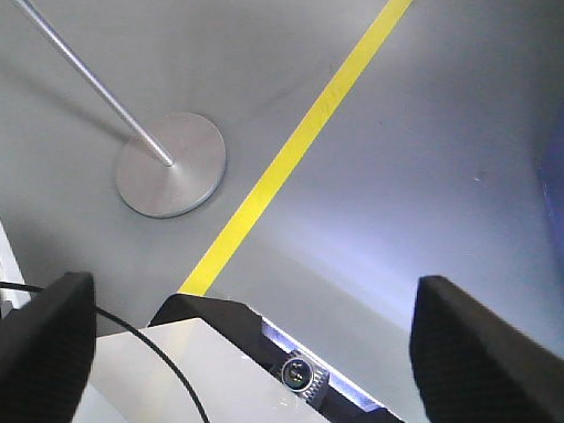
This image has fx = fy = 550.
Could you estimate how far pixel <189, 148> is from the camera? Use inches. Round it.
about 51 in
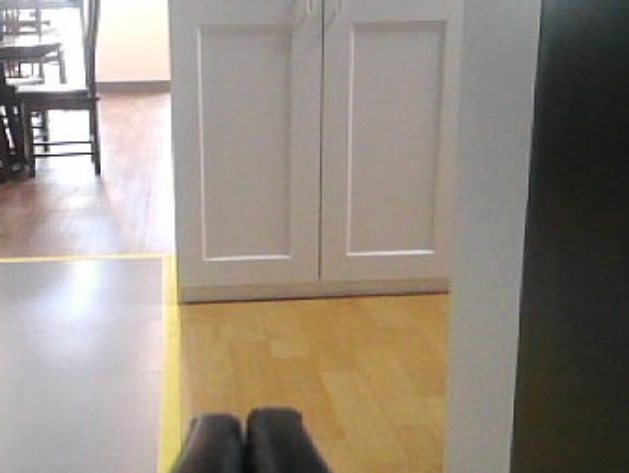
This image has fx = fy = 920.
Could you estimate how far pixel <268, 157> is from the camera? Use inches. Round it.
about 103 in
